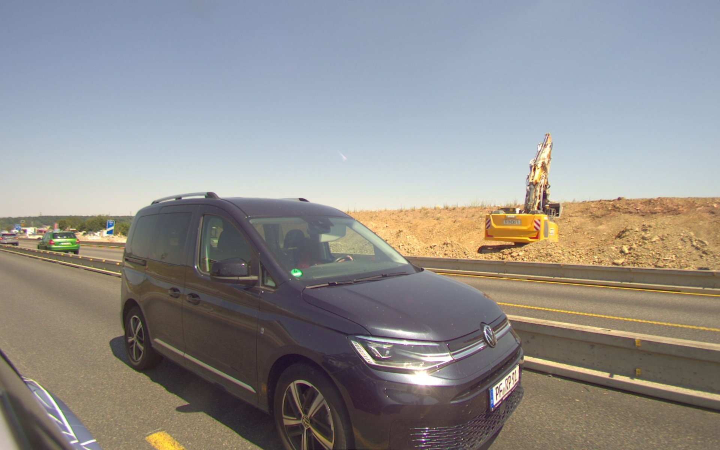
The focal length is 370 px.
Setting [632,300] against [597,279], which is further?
[597,279]

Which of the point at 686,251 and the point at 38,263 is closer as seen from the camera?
the point at 686,251

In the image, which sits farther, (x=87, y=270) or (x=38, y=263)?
(x=38, y=263)

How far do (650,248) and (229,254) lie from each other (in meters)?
15.0

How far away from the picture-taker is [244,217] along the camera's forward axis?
4648 mm

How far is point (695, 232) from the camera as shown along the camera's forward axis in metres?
13.5

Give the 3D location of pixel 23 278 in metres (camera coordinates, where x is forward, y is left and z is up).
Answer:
(12.34, 10.91, -1.76)

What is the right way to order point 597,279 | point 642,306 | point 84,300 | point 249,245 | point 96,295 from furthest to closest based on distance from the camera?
point 597,279
point 96,295
point 84,300
point 642,306
point 249,245

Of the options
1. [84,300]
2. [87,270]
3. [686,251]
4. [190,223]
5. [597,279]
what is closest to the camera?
[190,223]

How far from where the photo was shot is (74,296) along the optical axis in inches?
347

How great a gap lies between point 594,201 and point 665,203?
5422 mm

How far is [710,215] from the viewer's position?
29014mm

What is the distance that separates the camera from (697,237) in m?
13.0

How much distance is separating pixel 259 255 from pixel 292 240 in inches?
17.0

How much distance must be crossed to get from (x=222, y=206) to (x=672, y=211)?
38.0 metres

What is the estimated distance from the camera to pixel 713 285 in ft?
26.6

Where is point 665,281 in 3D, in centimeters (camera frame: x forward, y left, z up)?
(866, -719, -129)

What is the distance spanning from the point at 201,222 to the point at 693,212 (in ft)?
126

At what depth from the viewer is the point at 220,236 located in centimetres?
495

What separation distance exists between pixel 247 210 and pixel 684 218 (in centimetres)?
3694

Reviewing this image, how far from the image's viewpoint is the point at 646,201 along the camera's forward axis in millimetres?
32938

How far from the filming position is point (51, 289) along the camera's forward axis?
994 centimetres

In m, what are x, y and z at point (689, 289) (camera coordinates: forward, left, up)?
(8.28, -7.41, -1.42)
